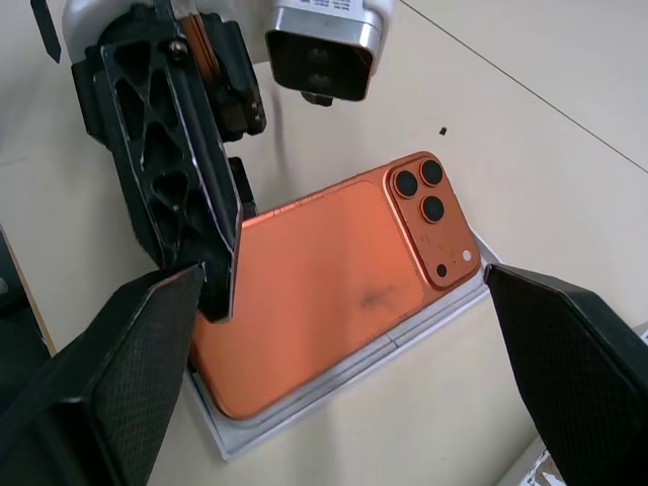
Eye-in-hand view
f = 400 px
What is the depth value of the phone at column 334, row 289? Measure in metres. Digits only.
0.176

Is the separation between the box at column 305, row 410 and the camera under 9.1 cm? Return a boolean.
false

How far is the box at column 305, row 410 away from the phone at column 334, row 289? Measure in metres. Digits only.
0.056

